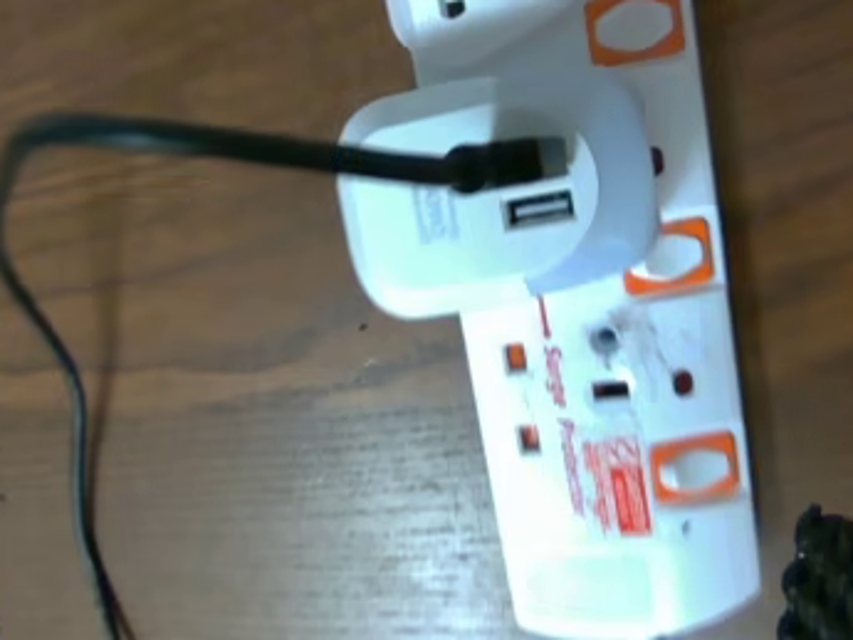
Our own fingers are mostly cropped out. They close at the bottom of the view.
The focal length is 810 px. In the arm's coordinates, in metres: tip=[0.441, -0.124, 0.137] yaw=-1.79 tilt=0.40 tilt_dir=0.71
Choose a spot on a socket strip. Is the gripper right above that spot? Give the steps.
Socket strip: at (606, 391)
Spot straight below the gripper: (516, 379)
Error right in the picture ≈ 0.023 m
Error up in the picture ≈ -0.001 m
Picture right, in the arm's axes = (cos(yaw), sin(yaw)) = (cos(-1.79), sin(-1.79)) = (-0.217, -0.976)
Picture up, in the arm's axes = (-sin(yaw), cos(yaw)) = (0.976, -0.217)
Move = error right × picture right + error up × picture up = 0.023 × (-0.217, -0.976) + (-0.001) × (0.976, -0.217) = (-0.006, -0.022) m
Target = tip + move = (0.441, -0.124) + (-0.006, -0.022) = (0.435, -0.146) m
Distance to move = √((-0.006)² + (-0.022)²) = 0.023 m
Lined up (within 0.02 m)? 0.023 ≥ 0.02, so no
